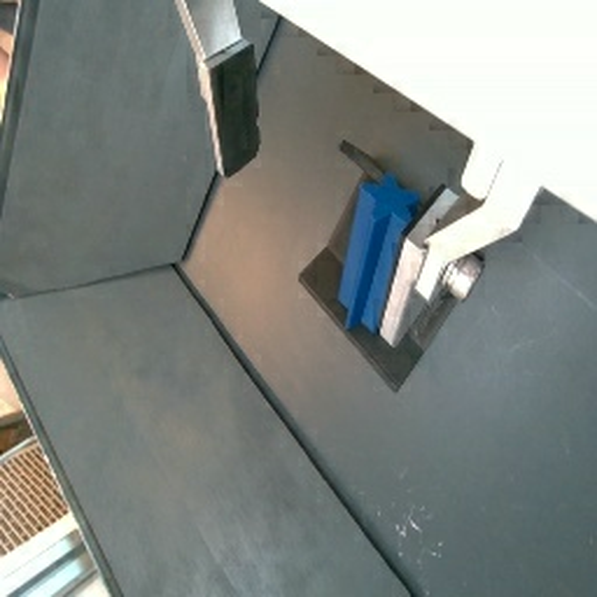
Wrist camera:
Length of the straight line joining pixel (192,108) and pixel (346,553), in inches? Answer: 15.2
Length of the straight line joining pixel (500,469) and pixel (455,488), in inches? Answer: 1.6
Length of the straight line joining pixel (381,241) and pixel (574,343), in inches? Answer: 6.4
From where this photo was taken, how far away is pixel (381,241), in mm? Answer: 263
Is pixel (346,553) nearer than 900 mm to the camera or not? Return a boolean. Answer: true
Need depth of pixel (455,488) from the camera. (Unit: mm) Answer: 327
